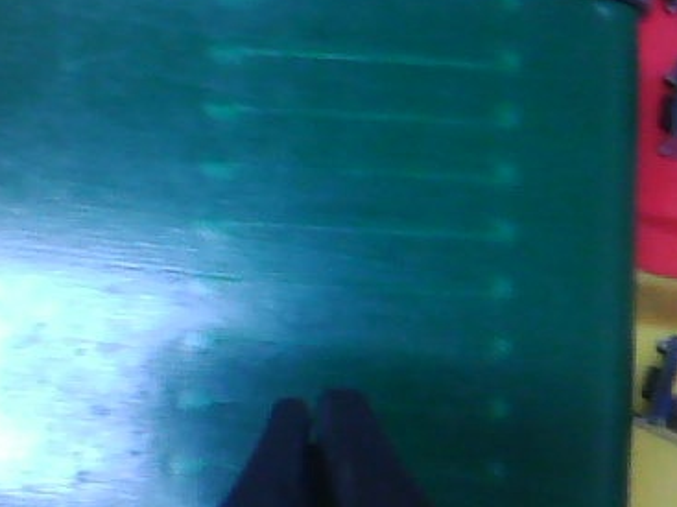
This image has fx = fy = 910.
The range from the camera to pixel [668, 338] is 30.3 cm.
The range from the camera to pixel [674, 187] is 31.4 cm.
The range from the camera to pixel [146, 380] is 21.9 cm.
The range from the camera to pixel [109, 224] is 22.3 cm.
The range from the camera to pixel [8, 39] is 22.5 cm.
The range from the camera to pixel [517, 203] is 23.5 cm.
